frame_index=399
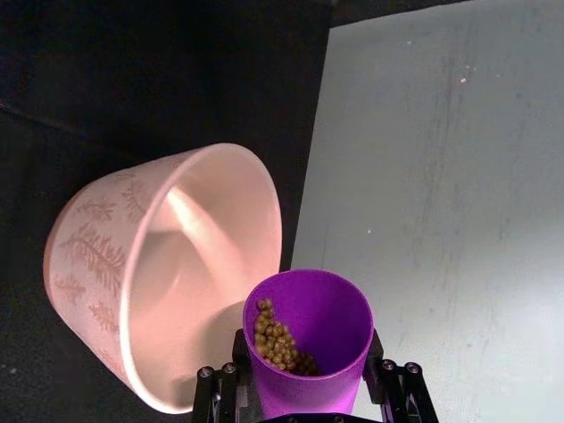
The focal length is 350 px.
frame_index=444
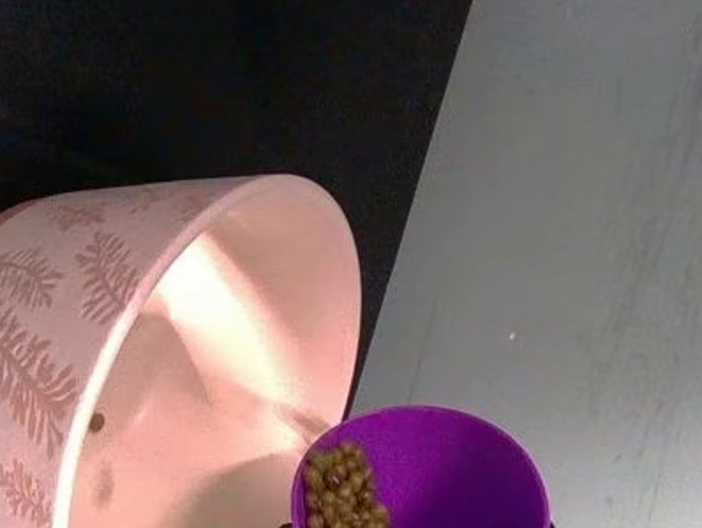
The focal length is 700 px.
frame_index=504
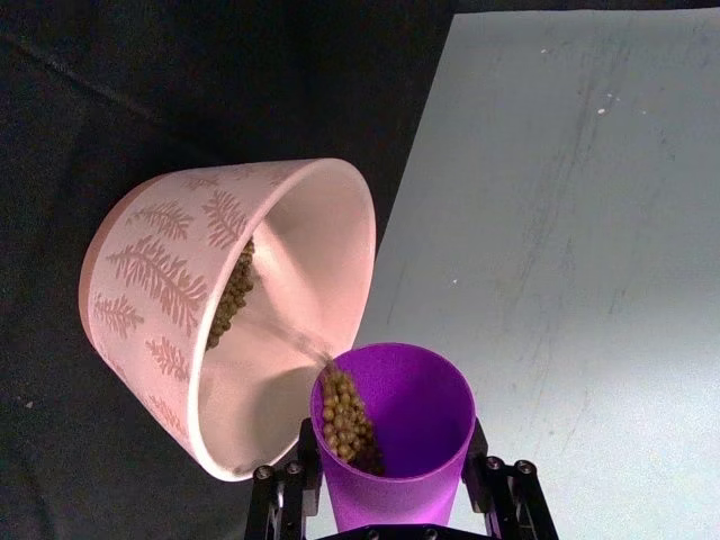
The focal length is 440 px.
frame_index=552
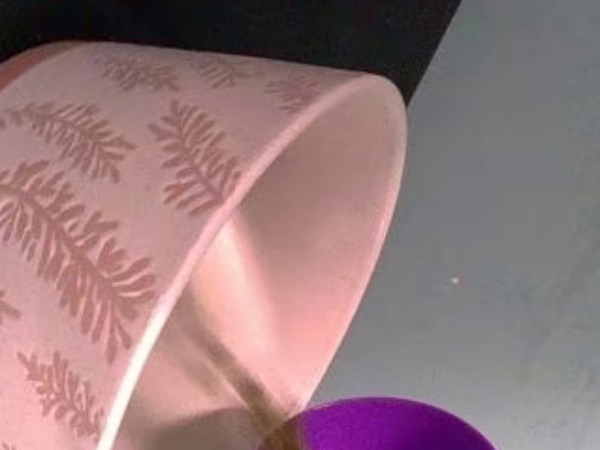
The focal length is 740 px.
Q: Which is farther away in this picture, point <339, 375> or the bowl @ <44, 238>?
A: point <339, 375>
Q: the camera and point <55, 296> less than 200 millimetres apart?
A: yep
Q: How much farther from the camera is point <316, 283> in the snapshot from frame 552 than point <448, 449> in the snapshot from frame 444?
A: 77 millimetres
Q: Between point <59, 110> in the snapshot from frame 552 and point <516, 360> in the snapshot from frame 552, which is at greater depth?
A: point <516, 360> in the snapshot from frame 552
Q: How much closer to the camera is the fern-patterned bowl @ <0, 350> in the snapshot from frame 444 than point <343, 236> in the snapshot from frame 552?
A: 77 millimetres
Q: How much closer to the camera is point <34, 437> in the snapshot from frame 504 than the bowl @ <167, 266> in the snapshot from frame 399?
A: 61 millimetres
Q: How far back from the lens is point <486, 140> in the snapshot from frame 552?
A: approx. 746 millimetres
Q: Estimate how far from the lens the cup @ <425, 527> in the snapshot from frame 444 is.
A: approx. 165 millimetres
